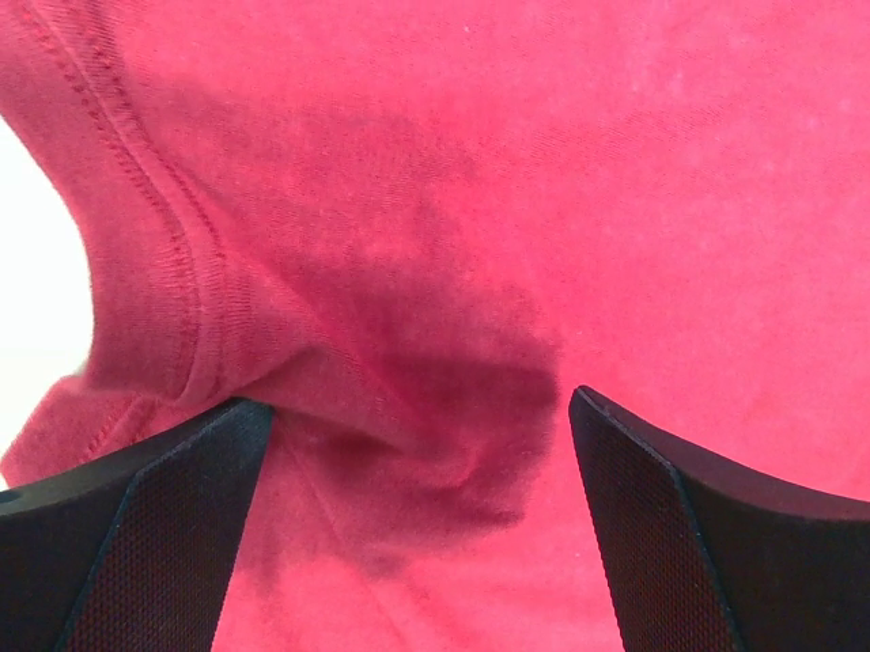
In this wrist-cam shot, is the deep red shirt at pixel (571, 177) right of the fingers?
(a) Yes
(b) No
a
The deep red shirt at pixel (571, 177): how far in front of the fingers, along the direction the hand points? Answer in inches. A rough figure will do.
2 inches
